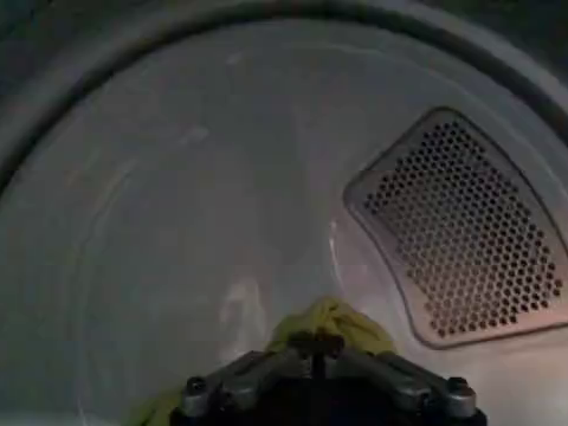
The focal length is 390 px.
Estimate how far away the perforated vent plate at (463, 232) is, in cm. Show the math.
Physical span ≈ 22.0 cm
Edges: (407, 132), (515, 334)
Span in the image = √((515 - 407)² + (334 - 132)²) = 229 px
Distance from the camera = focal length · physical span / span in the image = 390 · 22.0 / 229 = 37.5 cm
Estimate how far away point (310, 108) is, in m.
0.41
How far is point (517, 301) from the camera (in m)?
0.37
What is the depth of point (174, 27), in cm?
39.2
